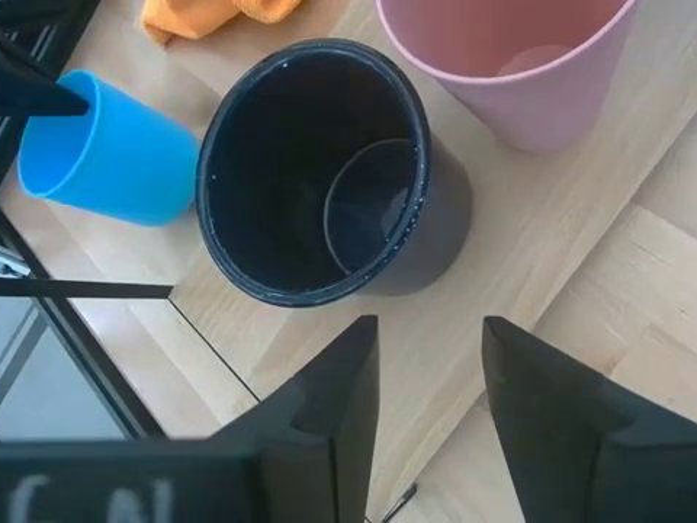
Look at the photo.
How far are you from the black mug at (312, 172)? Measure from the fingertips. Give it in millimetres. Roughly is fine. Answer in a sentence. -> From the end effector fingertips to the black mug at (312, 172) it is 172 mm.
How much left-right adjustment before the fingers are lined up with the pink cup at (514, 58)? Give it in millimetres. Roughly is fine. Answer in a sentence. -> The left-right offset of the pink cup at (514, 58) with respect to the end effector is 51 mm to the right.
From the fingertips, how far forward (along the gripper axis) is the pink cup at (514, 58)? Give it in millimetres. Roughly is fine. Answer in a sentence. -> The gripper's remaining advance to be level with the pink cup at (514, 58) is 170 mm.
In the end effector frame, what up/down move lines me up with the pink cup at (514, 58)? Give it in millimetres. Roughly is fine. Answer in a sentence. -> To bring the jaws onto the pink cup at (514, 58) vertically in the wrist view, the gripper should travel 68 mm up.
